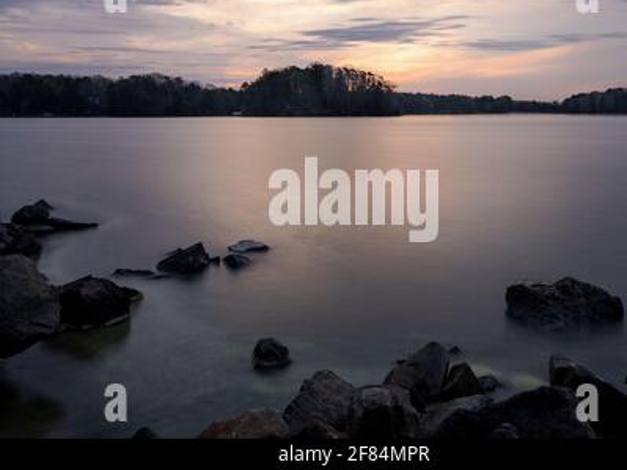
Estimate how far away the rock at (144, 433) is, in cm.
1034.0
